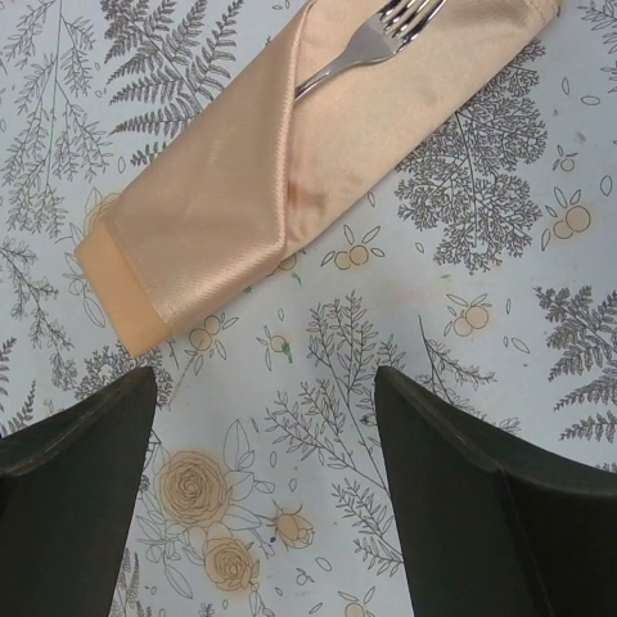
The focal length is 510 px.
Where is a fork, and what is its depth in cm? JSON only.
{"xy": [400, 22], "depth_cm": 22.7}
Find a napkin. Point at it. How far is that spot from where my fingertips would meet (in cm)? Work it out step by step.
Where the fingertips would meet: pixel (263, 379), depth ≈ 14.9 cm
Napkin: pixel (260, 174), depth ≈ 23.4 cm
Forward = object depth − fingertip depth = 23.4 − 14.9 = 8.5 cm
Right of the fingertips ≈ -0.2 cm
Down from the fingertips ≈ -8.4 cm
Total distance = √(forward² + right² + down²) = √(8.5² + (-0.2)² + (-8.4)²) = 12.0 cm
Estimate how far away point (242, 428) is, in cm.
25.6
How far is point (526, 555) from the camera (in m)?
0.06
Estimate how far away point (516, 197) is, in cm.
22.6
